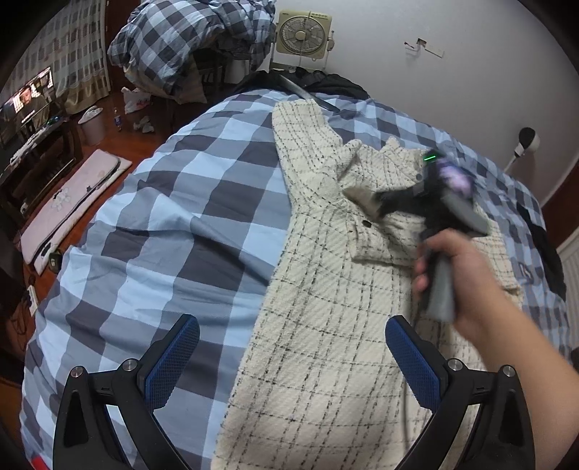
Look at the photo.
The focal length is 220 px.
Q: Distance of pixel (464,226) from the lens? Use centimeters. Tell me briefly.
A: From the lens, pixel (464,226) is about 17.7 cm away.
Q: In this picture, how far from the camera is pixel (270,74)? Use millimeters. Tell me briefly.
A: Pixel (270,74) sits 618 mm from the camera.
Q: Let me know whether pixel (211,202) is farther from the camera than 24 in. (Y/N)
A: N
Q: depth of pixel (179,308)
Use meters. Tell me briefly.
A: The distance from the camera to pixel (179,308) is 0.234 m.
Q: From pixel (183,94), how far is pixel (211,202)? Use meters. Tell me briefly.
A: The vector from pixel (183,94) to pixel (211,202) has a length of 1.158 m.
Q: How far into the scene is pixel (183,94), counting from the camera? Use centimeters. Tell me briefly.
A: From the viewpoint of this photo, pixel (183,94) is 94.6 cm away.
